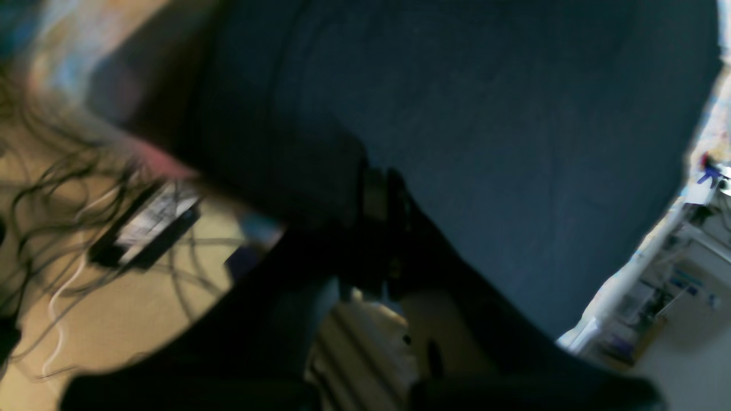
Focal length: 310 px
camera-to-spot at x=535, y=354 distance (m): 0.06
measured distance the spot at x=696, y=370 to the spot at x=710, y=234 (m): 0.67
camera range to the spot at x=710, y=234 (m): 1.29
the spot at x=696, y=370 z distance from camera (m): 1.42
farther of the spot at x=533, y=347 and the spot at x=713, y=339: spot at x=713, y=339
the spot at x=713, y=339 to the spot at x=533, y=347 straight line (m): 2.13
